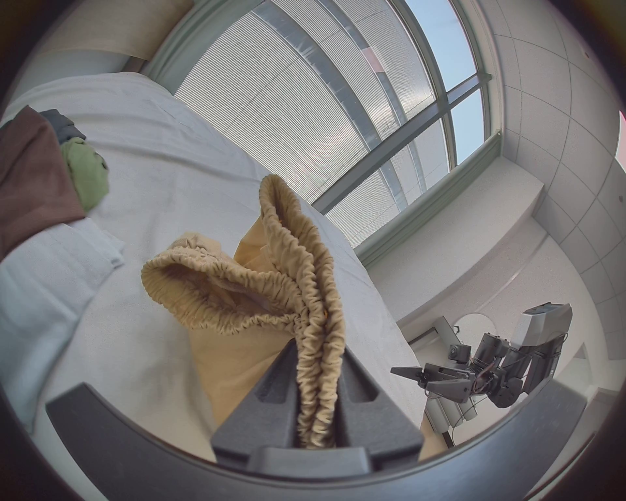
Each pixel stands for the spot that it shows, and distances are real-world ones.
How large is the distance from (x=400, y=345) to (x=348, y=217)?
1209 millimetres

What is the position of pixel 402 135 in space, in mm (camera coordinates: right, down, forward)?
(767, -985, 1163)

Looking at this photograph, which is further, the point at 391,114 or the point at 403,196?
the point at 403,196

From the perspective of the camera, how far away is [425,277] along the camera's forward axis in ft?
5.583

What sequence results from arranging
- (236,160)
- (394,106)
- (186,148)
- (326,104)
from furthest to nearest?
(394,106), (326,104), (236,160), (186,148)

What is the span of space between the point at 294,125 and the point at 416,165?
4.187 feet

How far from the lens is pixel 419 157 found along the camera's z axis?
4.558ft

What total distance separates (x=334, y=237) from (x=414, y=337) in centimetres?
195.7

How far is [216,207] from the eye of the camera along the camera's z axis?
345mm

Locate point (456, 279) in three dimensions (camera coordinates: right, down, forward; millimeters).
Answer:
(1580, 316, 1490)

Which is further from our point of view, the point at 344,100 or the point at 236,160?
the point at 344,100

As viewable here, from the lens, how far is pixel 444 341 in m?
1.578

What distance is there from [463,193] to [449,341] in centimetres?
186.5

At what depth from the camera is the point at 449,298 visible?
184.3 cm

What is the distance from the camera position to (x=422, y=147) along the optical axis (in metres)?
1.320

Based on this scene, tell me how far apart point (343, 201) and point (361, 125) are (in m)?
0.651

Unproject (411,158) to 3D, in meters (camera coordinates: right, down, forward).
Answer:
(0.963, -0.897, 1.366)

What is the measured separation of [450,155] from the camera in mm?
1502

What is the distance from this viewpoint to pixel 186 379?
4.81 inches

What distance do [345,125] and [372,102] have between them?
0.299m

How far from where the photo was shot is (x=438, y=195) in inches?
63.08

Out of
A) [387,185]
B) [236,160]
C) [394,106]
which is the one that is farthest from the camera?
[387,185]

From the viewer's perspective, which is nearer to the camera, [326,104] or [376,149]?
[326,104]
